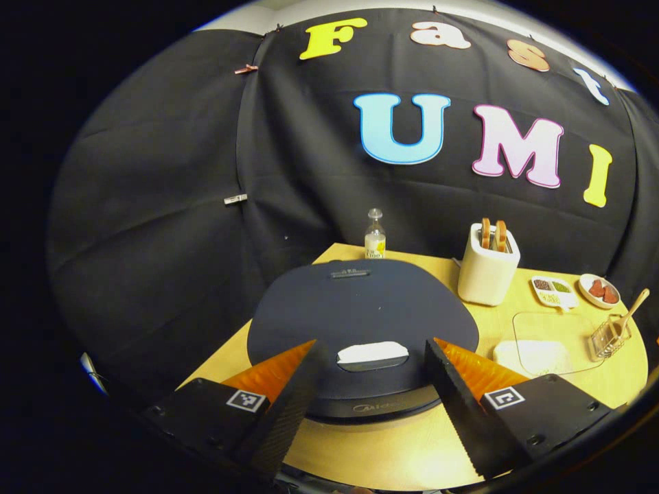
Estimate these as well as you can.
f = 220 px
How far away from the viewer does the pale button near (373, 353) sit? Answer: The camera is 5.5 inches from the pale button near (373, 353).
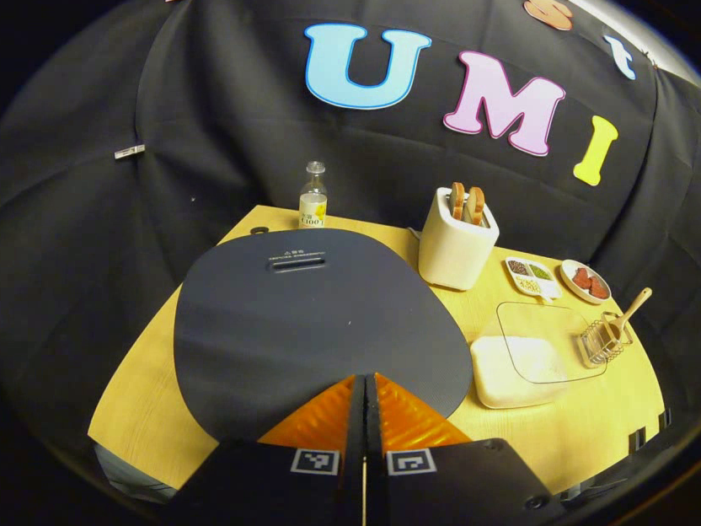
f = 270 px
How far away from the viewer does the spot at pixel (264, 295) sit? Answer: The camera is 7.9 inches from the spot at pixel (264, 295).
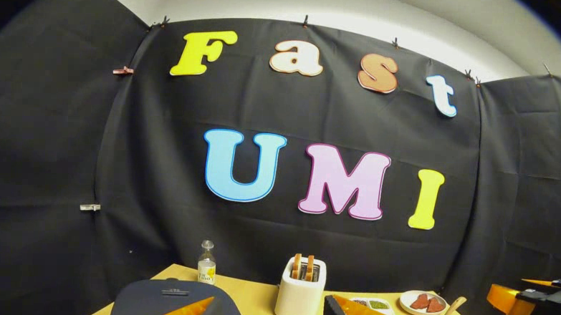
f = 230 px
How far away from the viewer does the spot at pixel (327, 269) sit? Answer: The camera is 30.9 inches from the spot at pixel (327, 269).
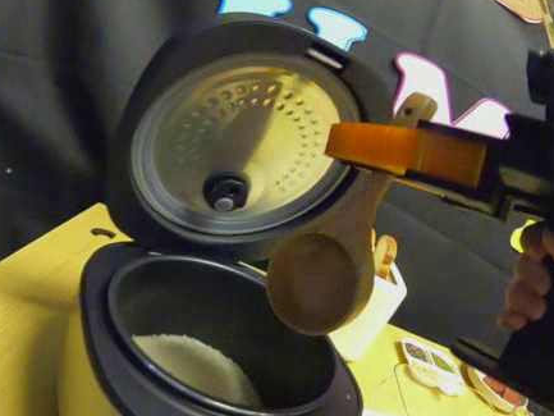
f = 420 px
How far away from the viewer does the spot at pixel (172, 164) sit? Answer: The camera is 13.4 inches from the spot at pixel (172, 164).
